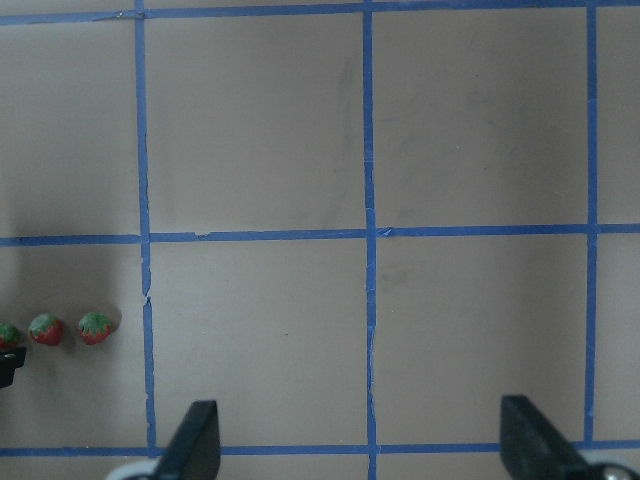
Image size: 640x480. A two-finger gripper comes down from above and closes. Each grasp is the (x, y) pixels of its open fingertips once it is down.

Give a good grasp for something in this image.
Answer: [[43, 304], [63, 351]]

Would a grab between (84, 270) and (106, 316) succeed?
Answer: No

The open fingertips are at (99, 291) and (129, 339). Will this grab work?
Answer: No

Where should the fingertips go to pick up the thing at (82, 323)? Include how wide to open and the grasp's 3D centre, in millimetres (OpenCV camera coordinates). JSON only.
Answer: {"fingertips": [[89, 302], [111, 347]], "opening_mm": 54, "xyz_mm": [-239, 90, 501]}

